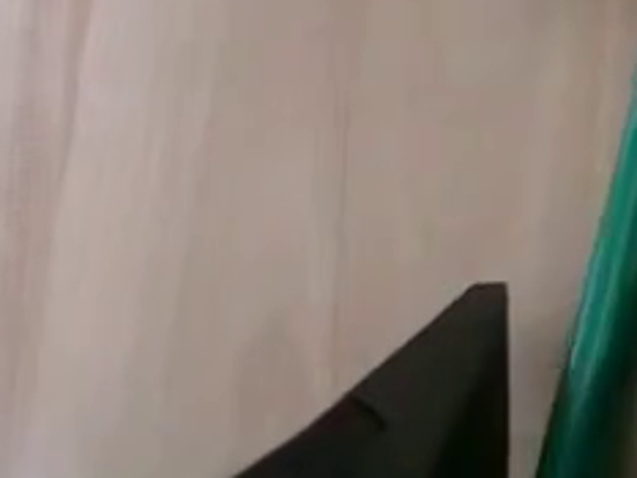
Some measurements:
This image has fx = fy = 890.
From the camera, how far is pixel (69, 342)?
That's 14.3 cm.
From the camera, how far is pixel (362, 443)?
That's 6.9 cm.
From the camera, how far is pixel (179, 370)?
That's 13.5 cm.
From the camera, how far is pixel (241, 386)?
That's 13.0 cm.
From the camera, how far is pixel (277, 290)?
That's 13.1 cm.
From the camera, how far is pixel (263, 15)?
That's 14.2 cm.
